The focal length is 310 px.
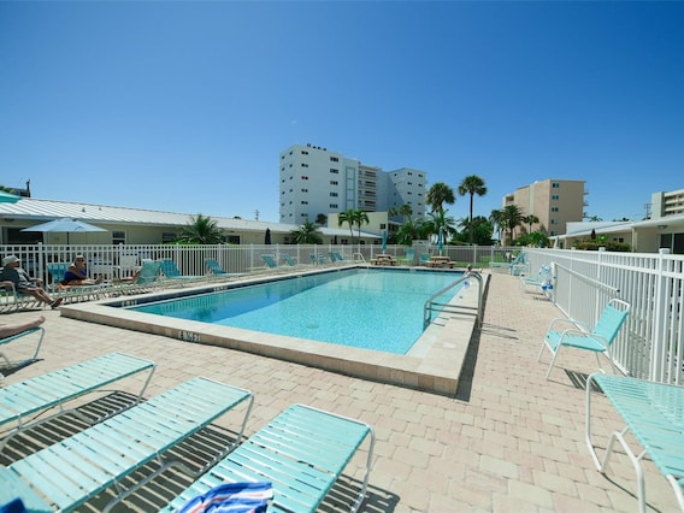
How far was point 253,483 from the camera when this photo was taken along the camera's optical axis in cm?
155

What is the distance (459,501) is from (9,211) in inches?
799

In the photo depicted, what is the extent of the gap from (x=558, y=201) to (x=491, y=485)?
7784 cm

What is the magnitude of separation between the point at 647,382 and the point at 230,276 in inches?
531

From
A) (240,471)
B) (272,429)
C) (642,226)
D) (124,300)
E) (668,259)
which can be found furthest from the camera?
(642,226)

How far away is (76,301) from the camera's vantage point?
29.6ft

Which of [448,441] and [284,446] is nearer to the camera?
[284,446]

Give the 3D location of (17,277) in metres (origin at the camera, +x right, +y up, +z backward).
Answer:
(-7.75, -0.51, -7.73)

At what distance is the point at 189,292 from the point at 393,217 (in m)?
62.8

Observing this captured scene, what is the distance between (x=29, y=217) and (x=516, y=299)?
21171 mm

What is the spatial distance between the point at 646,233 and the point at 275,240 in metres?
30.7

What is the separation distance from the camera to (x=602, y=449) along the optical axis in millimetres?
2548

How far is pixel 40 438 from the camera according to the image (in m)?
2.77

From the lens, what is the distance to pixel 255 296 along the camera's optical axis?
457 inches

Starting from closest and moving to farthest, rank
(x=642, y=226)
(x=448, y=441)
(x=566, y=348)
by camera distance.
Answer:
(x=448, y=441) < (x=566, y=348) < (x=642, y=226)

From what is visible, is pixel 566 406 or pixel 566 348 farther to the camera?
pixel 566 348

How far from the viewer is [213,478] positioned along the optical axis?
5.63ft

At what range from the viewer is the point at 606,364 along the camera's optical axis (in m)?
4.61

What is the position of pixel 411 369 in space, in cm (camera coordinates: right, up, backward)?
(89, -143, -386)

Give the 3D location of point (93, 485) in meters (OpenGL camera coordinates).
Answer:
(-1.30, -1.21, -1.68)

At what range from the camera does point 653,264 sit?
3549 mm

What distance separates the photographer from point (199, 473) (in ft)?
7.60

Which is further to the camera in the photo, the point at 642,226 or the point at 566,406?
the point at 642,226
